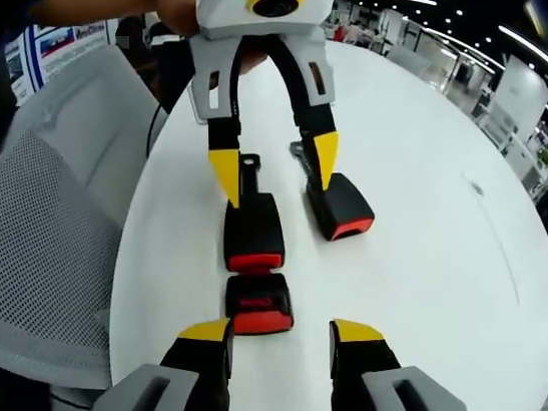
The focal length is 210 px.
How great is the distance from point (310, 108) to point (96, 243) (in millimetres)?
263

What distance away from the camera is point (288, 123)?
346 mm

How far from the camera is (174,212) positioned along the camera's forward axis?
0.734ft

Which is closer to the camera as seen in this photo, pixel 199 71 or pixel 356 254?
pixel 199 71

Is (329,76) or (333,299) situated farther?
(333,299)

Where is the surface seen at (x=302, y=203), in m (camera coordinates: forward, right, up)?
(0.241, 0.032, 0.002)

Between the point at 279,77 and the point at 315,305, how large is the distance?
0.544 meters

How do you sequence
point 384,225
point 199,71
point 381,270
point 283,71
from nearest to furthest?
point 199,71
point 283,71
point 381,270
point 384,225

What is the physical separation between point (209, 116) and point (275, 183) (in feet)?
0.436

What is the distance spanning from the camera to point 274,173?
0.268 m

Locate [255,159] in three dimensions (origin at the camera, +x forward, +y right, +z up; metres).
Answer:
(0.273, -0.023, 0.060)

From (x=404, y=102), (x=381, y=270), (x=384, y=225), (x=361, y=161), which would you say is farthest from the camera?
(x=404, y=102)

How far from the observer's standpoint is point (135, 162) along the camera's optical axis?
0.920 feet

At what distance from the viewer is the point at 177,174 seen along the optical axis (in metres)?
0.259

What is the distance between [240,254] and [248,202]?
5.4 cm

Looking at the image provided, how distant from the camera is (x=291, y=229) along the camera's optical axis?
0.722 ft

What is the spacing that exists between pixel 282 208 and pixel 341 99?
14.11 inches

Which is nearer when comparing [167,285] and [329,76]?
[329,76]

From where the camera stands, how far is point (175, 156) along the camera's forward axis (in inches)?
11.07

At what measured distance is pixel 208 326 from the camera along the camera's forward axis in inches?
3.45

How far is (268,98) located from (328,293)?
15.15 inches

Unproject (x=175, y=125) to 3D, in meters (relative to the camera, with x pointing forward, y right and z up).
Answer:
(0.333, -0.174, 0.144)

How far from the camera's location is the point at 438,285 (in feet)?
0.606
